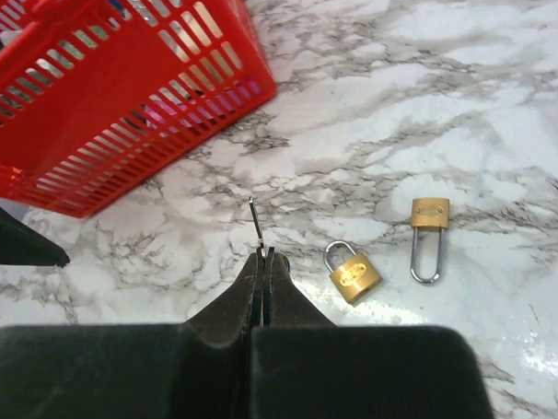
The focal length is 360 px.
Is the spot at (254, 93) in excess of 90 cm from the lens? Nope.
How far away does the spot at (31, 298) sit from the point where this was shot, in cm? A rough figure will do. 57 cm.
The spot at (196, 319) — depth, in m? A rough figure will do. 0.08 m.
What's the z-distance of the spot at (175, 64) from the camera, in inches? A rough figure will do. 15 in.
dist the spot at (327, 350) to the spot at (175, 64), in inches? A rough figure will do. 16 in.
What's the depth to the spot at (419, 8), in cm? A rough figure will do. 42 cm.
